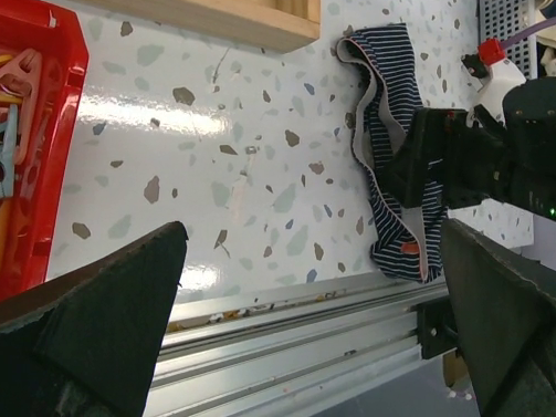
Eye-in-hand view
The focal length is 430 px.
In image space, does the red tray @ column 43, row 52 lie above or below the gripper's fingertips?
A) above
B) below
A

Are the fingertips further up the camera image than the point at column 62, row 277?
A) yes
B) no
A

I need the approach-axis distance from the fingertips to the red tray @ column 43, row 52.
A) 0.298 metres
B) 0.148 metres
B

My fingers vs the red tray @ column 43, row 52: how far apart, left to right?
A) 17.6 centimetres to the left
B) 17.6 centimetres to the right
A

